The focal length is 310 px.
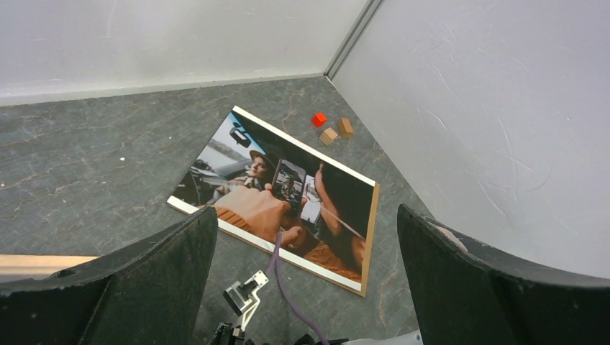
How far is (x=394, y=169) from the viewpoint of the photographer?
876 mm

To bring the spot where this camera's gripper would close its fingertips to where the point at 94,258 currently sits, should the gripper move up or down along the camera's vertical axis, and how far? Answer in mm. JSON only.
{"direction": "down", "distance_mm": 104}

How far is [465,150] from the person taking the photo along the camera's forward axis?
30.37 inches

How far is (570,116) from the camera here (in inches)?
23.84

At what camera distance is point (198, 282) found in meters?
0.123

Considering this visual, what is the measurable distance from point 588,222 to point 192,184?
31.22 inches

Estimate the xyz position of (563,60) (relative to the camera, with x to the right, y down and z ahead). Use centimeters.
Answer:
(48.8, -21.9, 59.2)

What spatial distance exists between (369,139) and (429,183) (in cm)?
21.0

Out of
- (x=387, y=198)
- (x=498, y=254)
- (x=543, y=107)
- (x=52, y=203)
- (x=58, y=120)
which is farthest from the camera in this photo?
(x=387, y=198)

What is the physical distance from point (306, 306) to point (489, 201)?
0.523 meters

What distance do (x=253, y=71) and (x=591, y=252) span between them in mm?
871

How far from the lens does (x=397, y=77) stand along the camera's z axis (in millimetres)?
857

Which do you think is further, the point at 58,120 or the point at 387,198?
the point at 387,198

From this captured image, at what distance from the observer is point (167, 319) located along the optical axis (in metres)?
0.096

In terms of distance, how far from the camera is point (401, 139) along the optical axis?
897 mm

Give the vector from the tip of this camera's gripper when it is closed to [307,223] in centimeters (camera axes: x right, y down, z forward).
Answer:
(-0.3, 8.4, 49.3)

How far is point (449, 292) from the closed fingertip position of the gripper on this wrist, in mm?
74

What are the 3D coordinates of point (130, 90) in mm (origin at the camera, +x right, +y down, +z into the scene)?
(-369, -171, 634)

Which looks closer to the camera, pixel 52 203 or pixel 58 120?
pixel 52 203

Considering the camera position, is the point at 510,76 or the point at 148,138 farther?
the point at 510,76

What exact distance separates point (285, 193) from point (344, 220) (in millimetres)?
144

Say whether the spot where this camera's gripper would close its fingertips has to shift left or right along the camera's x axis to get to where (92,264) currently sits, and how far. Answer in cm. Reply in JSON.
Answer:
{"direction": "left", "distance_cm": 5.6}

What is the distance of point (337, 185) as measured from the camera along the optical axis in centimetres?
74.0

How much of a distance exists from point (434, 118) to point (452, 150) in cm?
9.3

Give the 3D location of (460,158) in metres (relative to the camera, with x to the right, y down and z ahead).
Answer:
(0.383, -0.038, 0.786)

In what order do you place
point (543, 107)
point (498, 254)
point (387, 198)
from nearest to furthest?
1. point (498, 254)
2. point (543, 107)
3. point (387, 198)

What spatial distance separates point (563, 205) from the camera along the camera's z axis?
0.652 meters
